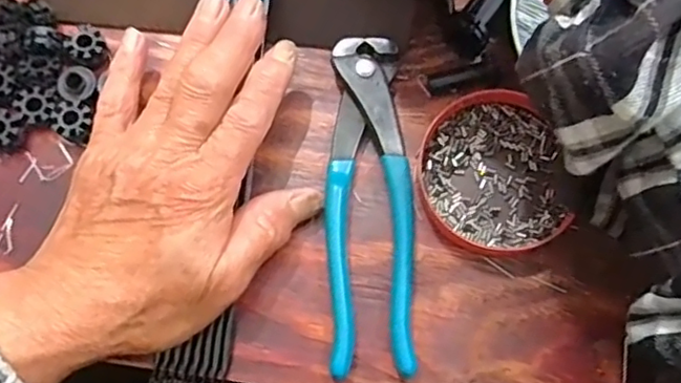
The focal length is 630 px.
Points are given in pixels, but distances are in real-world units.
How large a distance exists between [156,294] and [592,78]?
18.5 centimetres

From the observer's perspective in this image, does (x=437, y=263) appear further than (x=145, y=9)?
No

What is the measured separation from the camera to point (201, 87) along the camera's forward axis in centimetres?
27.9

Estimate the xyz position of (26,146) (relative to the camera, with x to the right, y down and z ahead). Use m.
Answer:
(-0.154, -0.022, 0.325)

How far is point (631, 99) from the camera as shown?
189 mm

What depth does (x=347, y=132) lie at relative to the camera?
0.317 metres

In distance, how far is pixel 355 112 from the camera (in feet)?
1.047

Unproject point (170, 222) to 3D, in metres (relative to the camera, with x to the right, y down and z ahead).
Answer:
(-0.069, 0.013, 0.265)

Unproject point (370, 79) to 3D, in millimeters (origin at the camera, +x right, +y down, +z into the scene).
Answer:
(15, -56, 315)

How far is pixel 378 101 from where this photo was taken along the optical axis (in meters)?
0.312

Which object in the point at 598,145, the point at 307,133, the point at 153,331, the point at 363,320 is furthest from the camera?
the point at 307,133

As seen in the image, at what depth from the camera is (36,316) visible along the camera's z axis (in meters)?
0.256

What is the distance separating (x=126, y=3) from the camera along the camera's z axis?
35.0cm

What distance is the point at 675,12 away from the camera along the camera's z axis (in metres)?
0.179

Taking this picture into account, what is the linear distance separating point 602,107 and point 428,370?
0.149 meters

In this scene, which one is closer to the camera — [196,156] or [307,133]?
[196,156]

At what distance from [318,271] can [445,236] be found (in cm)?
6.3

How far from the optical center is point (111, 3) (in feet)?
1.146

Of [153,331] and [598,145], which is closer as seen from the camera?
[598,145]

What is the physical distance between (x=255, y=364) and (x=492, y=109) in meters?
0.171

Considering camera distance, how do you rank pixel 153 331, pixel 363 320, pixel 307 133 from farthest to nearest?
pixel 307 133 → pixel 363 320 → pixel 153 331

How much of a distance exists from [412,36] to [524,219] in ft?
0.377
